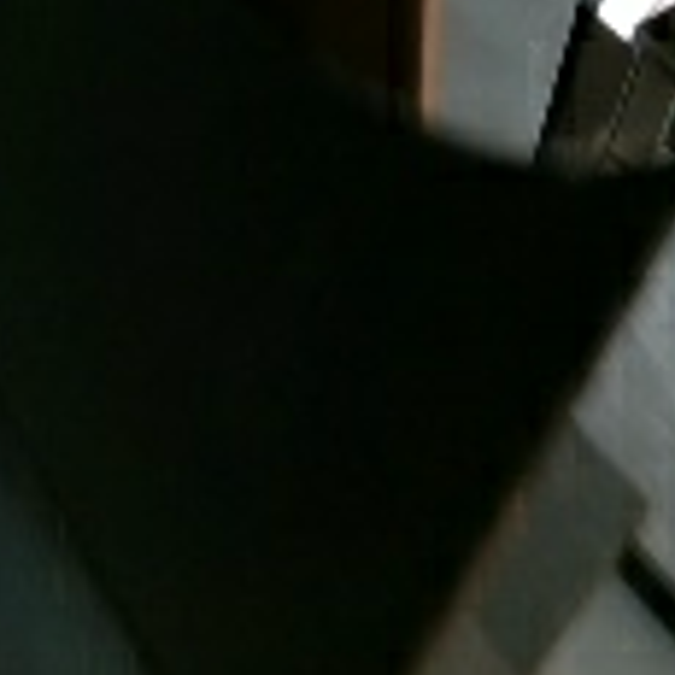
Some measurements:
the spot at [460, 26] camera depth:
43.1 centimeters
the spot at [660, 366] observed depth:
34.2 centimeters
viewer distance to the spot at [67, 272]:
12.8 centimeters
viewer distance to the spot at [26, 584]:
11.1 centimeters
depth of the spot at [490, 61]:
41.9 centimeters
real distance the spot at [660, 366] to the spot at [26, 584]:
27.8 centimeters
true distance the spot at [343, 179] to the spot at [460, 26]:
34.1 centimeters
